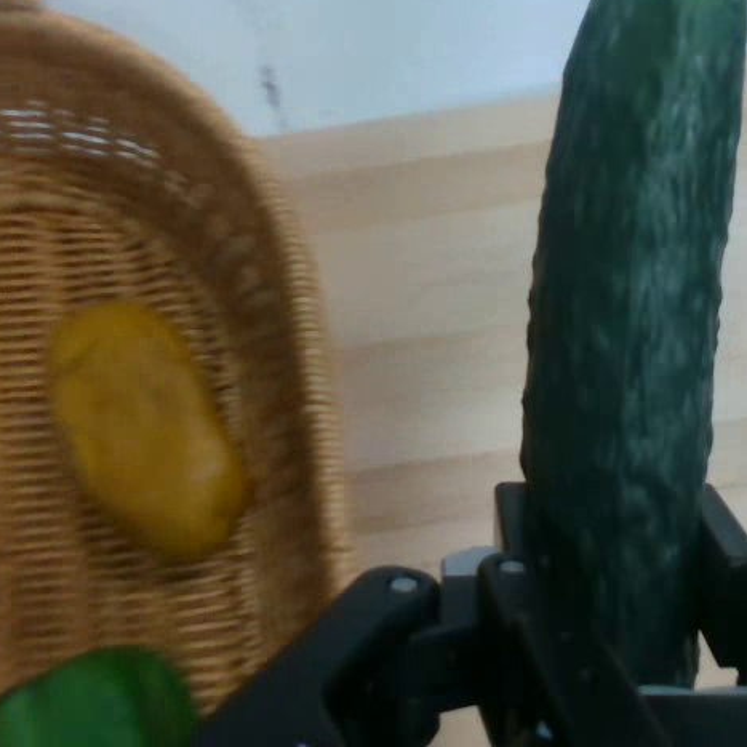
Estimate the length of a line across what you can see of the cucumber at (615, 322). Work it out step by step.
Physical span ≈ 3.0 cm
Endpoints: (530, 314), (718, 332)
Span in the image = √((718 - 530)² + (332 - 314)²) = 189 px
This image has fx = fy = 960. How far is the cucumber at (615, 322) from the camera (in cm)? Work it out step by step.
Distance from the camera = focal length · physical span / span in the image = 960 · 3.0 / 189 = 15.2 cm
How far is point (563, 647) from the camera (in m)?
0.11
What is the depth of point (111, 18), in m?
0.40
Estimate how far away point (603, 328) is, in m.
0.15
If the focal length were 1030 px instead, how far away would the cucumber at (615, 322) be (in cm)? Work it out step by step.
Distance from the camera = focal length · physical span / span in the image = 1030 · 3.0 / 189 = 16.3 cm
